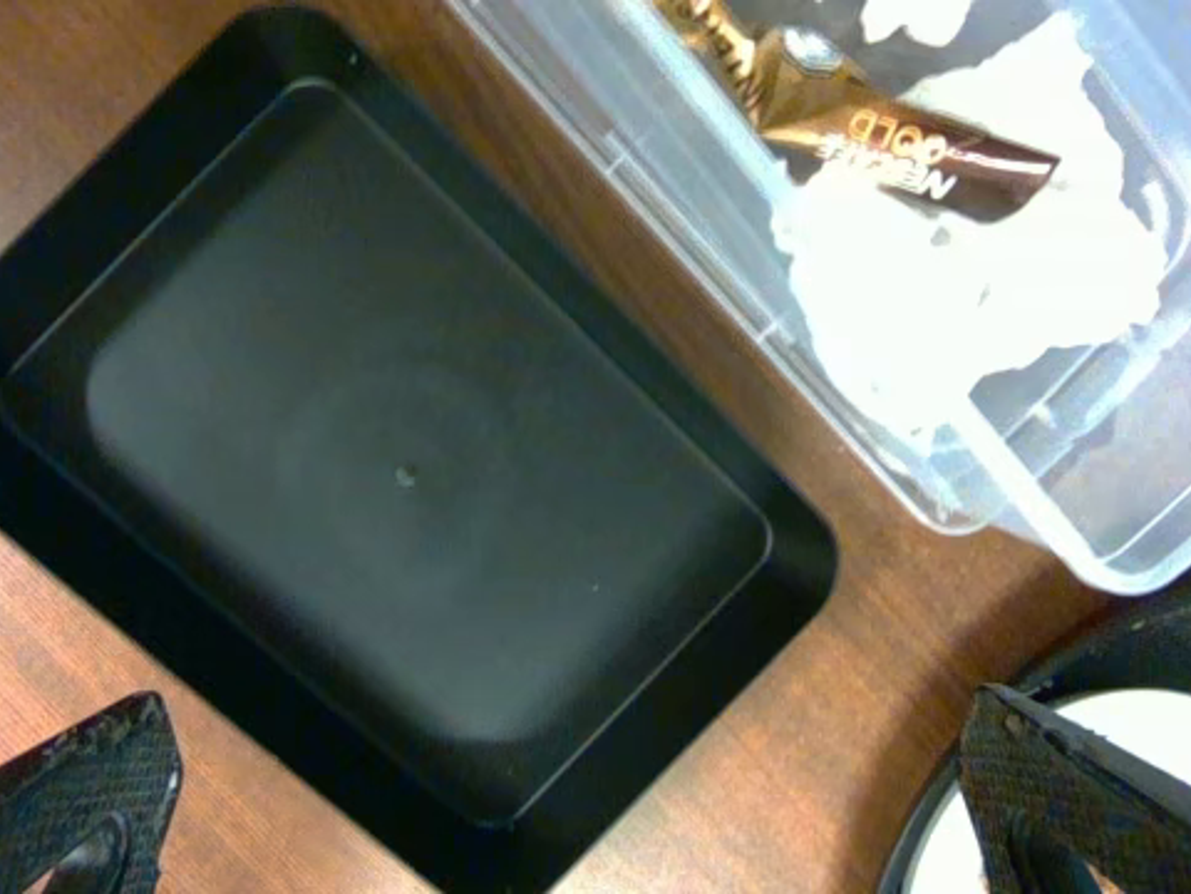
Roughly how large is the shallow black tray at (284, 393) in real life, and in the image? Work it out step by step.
True size ≈ 27.5 cm
Edges: (73, 188), (656, 770)
Size in pixels = √((656 - 73)² + (770 - 188)²) = 824 px
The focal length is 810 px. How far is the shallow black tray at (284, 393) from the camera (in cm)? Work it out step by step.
Depth = focal length × true size / size in pixels = 810 × 27.5 / 824 = 27.0 cm
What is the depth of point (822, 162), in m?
0.291
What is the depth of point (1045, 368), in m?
0.324
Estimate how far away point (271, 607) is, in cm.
29.9
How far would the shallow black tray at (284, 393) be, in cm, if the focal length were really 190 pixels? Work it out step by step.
Depth = focal length × true size / size in pixels = 190 × 27.5 / 824 = 6.3 cm
